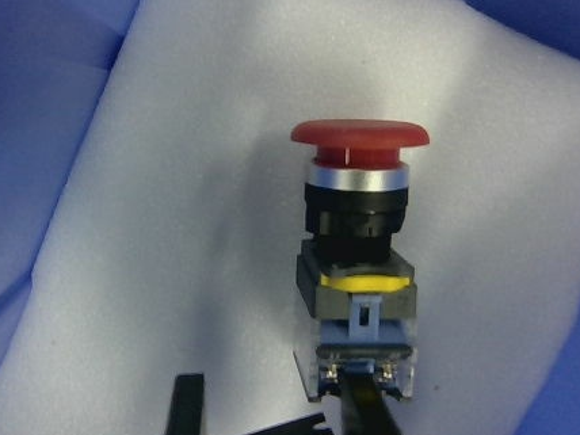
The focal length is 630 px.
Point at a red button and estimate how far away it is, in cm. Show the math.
Pixel: (366, 144)
Endpoints: (311, 144), (426, 144)
Apparent size = 426 − 311 = 115 px
True size ≈ 3.3 cm
Distance = focal length × true size ÷ apparent size = 630 × 3.3 ÷ 115 = 18.1 cm
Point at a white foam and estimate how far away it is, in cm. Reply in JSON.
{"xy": [264, 31], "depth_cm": 19.9}
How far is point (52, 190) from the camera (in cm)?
18.9
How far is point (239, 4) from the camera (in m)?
0.20
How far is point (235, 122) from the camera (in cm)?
20.3
